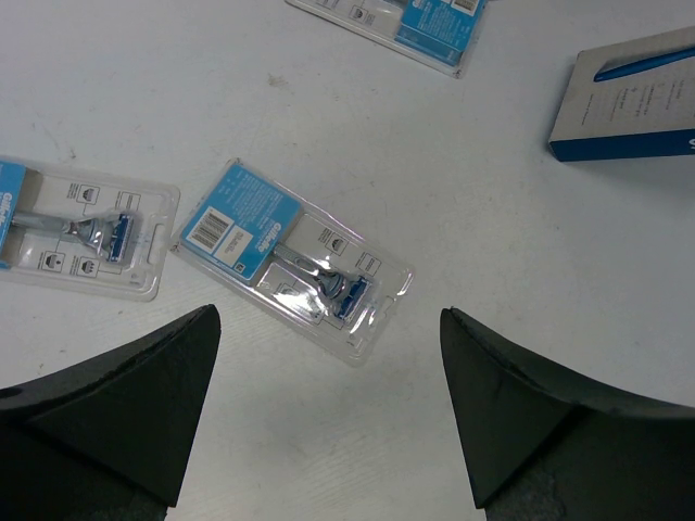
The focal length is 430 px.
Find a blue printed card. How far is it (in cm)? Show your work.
Position in the image: (237, 227)
Opposite edges: (212, 263), (269, 182)
Size in pixels = sqrt((269 - 212)^2 + (263 - 182)^2) = 99 px
Real size ≈ 8.3 cm
Depth = focal length * real size / size in pixels = 430 * 8.3 / 99 = 36.1 cm
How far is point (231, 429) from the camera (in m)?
0.344
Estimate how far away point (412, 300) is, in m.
0.382
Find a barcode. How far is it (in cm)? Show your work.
Position in the image: (209, 232)
Opposite edges: (198, 246), (221, 214)
Size in pixels = sqrt((221 - 198)^2 + (246 - 214)^2) = 39 px
Real size ≈ 3.2 cm
Depth = focal length * real size / size in pixels = 430 * 3.2 / 39 = 35.3 cm
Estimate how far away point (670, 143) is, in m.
0.341
